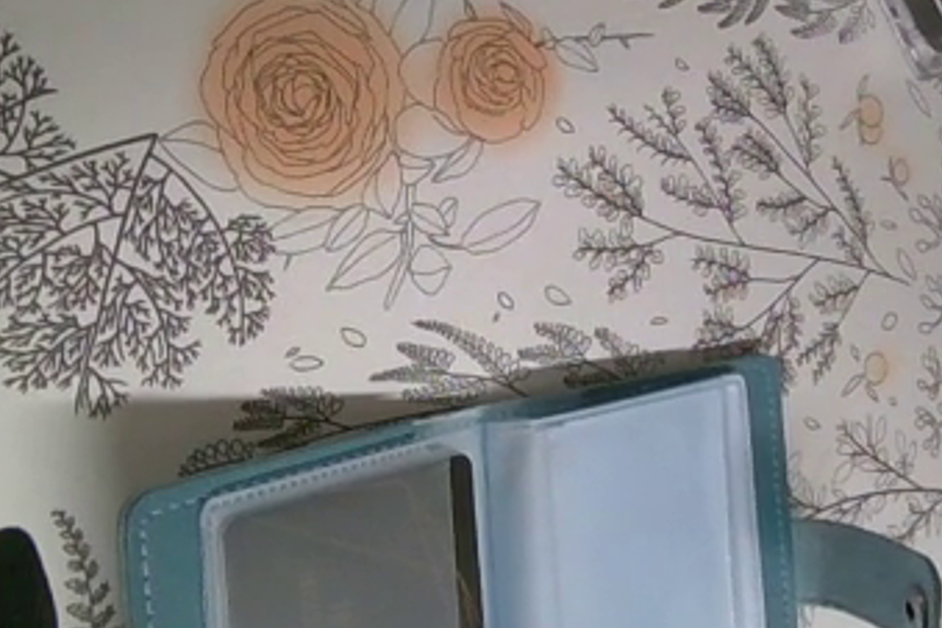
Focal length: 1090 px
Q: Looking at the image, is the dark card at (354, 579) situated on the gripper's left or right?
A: left
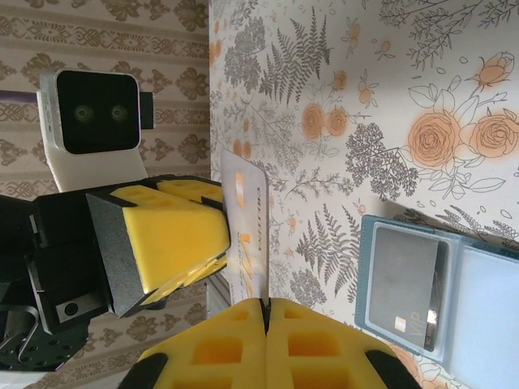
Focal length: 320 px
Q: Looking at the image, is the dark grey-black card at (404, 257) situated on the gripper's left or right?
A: right
